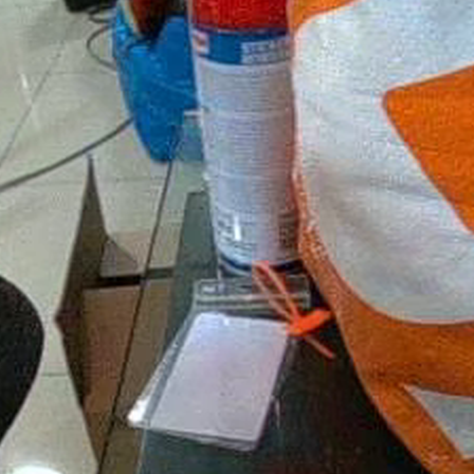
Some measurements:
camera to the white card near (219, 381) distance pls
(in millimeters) approximately 395 mm
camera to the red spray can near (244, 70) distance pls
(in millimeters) approximately 380 mm
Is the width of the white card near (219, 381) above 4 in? no
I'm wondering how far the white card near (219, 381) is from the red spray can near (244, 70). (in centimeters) approximately 14.1 cm
